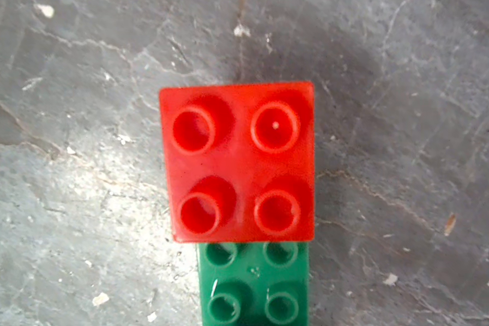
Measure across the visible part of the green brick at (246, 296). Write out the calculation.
Actual span ~ 3.0 cm
Edge pixels: (200, 298), (307, 294)
Span in pixels = sqrt((307 - 200)**2 + (298 - 294)**2) = 107 px
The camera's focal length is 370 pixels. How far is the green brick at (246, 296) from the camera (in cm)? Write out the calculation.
Depth = focal length * actual span / span in pixels = 370 * 3.0 / 107 = 10.4 cm
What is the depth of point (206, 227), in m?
0.08
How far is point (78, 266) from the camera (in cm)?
12.8
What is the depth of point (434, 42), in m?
0.10
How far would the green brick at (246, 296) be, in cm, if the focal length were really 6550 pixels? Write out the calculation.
Depth = focal length * actual span / span in pixels = 6550 * 3.0 / 107 = 183.6 cm
